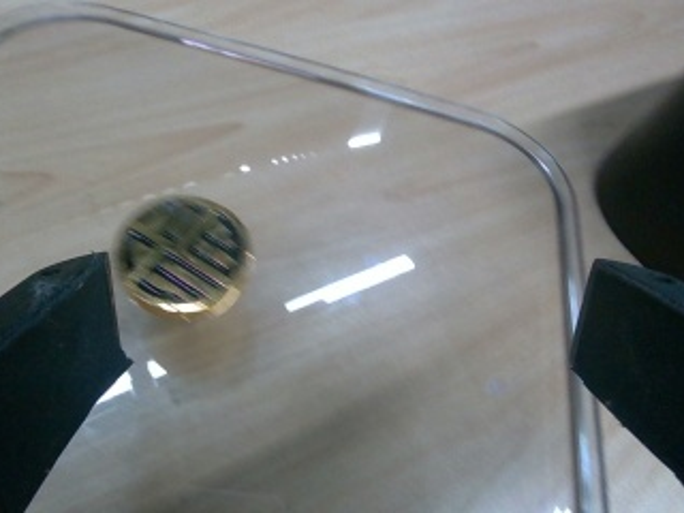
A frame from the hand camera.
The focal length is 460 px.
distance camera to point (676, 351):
7.0 cm.
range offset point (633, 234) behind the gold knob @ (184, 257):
7.9 cm.
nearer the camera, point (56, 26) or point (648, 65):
Point (56, 26).
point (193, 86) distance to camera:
18.7 cm.
